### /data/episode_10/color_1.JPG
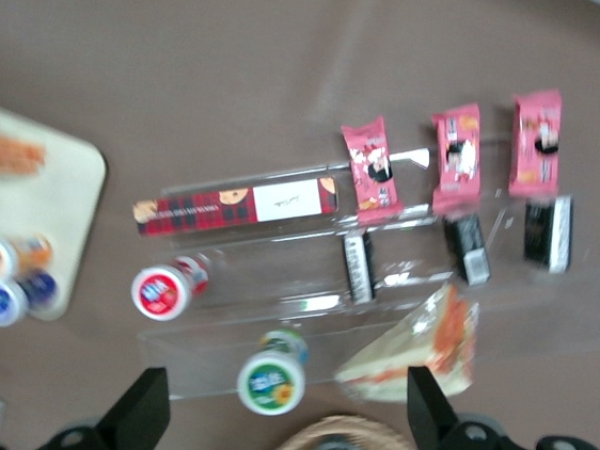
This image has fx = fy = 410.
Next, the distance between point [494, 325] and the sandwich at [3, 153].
28.1 inches.

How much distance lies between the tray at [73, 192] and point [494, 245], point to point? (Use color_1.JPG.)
23.9 inches.

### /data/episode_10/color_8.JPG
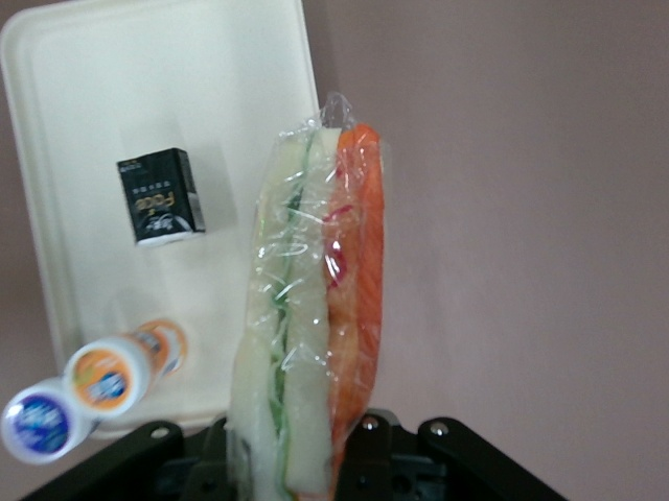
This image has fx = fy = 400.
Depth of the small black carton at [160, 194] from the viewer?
12.7 inches.

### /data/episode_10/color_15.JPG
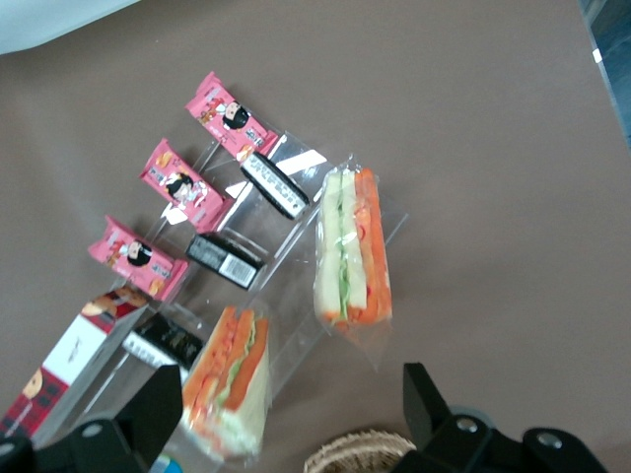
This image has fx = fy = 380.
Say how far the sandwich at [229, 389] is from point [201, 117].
12.2 inches.

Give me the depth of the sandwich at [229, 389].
11.1 inches.

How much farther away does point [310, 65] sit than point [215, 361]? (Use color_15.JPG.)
7.6 inches.

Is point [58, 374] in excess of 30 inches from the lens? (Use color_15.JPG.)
Nope.

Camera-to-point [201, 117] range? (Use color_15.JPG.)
17.5 inches.

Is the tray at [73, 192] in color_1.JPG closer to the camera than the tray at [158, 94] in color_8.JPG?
Nope.

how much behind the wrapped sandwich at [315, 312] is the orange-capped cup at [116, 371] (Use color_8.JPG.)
6.4 inches.

